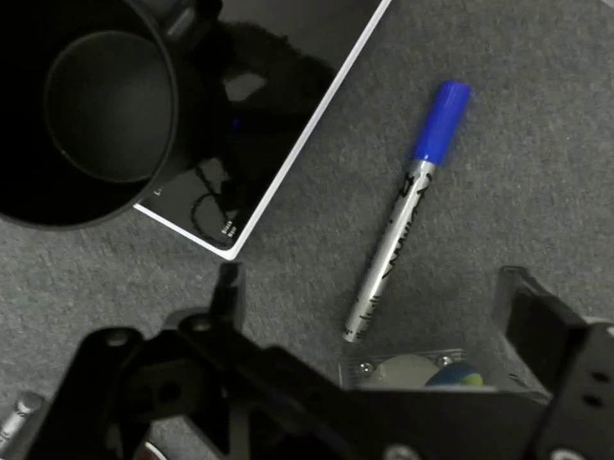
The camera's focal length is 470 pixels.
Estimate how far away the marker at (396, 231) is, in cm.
27.4
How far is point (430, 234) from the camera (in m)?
0.290
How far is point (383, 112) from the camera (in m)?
0.272
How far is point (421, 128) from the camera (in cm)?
27.4
